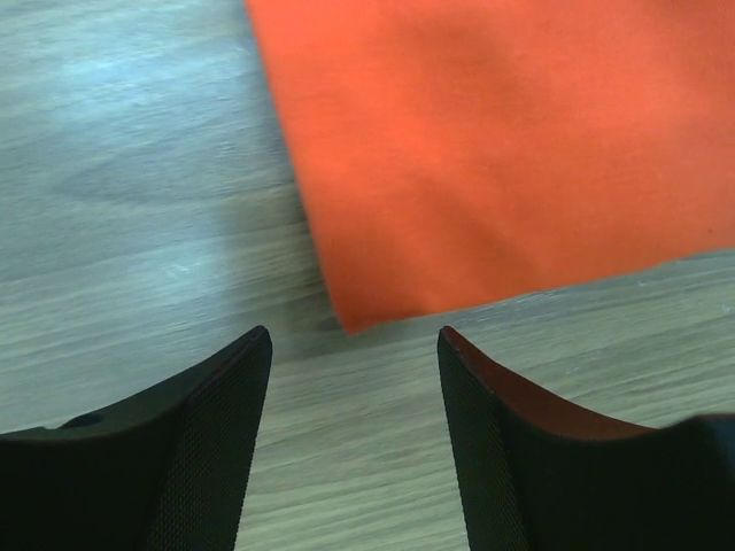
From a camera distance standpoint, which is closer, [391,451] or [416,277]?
[416,277]

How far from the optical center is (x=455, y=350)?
0.119 meters

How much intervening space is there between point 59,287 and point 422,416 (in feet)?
0.477

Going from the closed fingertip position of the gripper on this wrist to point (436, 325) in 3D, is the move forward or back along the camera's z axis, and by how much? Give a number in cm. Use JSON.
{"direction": "forward", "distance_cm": 2.6}

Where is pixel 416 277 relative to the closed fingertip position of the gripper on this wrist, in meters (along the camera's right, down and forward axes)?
(0.022, -0.020, 0.009)

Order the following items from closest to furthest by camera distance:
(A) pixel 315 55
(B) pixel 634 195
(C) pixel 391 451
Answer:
(A) pixel 315 55 → (B) pixel 634 195 → (C) pixel 391 451

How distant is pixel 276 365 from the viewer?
0.174 metres

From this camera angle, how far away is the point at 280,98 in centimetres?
12.9

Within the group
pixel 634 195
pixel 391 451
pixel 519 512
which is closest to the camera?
pixel 519 512

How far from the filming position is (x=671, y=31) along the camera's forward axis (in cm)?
14.2

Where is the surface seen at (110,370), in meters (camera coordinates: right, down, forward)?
(-0.096, 0.033, 0.166)

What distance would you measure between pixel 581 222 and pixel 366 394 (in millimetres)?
105

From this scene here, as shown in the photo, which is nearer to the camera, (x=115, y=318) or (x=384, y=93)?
(x=384, y=93)

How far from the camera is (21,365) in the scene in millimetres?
160

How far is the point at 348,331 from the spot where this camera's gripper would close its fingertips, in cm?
2.0

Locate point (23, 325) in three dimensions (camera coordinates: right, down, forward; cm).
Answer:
(-12.1, 1.5, 15.5)

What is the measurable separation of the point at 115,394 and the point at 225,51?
0.129 metres

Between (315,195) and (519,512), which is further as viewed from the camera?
(315,195)

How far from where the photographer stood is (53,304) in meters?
0.153

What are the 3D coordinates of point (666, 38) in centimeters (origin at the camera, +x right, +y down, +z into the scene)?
(9.5, -7.8, 14.2)

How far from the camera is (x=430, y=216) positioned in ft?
0.493

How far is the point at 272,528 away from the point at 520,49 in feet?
0.721

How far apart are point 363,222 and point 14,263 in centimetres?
11.5

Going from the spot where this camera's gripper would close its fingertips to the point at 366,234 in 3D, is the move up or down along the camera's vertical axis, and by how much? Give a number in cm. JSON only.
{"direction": "up", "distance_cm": 3.4}

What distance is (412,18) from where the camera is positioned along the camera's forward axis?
0.128m

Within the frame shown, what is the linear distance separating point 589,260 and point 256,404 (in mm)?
127

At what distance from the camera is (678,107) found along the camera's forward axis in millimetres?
149
